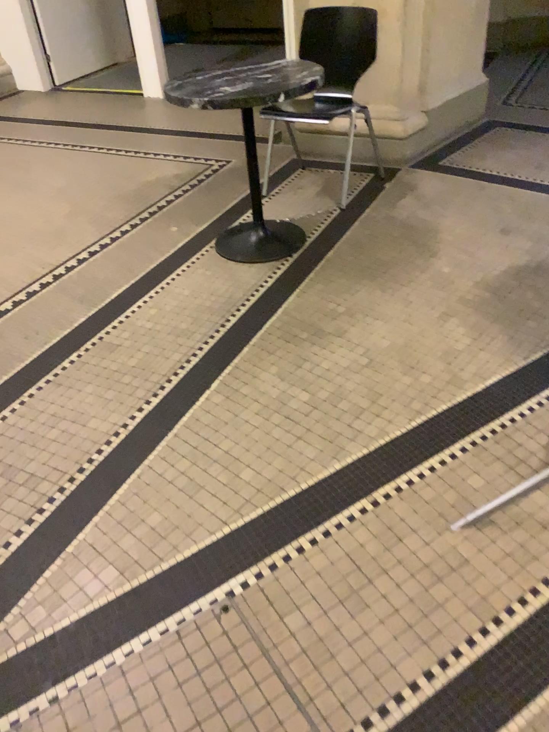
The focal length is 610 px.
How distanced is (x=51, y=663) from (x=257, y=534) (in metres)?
0.54

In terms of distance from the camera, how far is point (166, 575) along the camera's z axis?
1455 mm

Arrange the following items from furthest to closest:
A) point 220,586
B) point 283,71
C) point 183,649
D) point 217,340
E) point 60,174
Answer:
point 60,174
point 283,71
point 217,340
point 220,586
point 183,649

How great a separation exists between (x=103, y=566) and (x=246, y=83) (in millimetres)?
1842

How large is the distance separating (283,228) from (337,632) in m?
2.02

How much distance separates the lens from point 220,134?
4270 millimetres

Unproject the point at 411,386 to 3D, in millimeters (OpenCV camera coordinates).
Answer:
(443, 89, 1936)

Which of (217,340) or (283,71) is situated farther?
(283,71)

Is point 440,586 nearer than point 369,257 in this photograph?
Yes

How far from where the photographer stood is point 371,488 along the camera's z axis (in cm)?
162

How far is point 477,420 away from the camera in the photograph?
1794mm

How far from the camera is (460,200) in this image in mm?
3045

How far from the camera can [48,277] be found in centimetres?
274

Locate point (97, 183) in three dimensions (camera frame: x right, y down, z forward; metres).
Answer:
(-1.08, -1.07, 3.70)

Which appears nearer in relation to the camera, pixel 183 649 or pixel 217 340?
pixel 183 649

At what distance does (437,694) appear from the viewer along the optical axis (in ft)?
3.91

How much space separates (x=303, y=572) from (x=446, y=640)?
345 millimetres

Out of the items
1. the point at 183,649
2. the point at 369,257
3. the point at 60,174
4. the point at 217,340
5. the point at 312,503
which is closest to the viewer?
the point at 183,649

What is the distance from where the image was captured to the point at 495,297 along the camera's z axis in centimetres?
230

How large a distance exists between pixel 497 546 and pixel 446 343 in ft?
2.72

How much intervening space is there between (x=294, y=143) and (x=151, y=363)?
7.30ft

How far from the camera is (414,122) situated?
3525mm

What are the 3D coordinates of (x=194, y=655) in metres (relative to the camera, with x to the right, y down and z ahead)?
(-0.17, 0.64, 1.30)
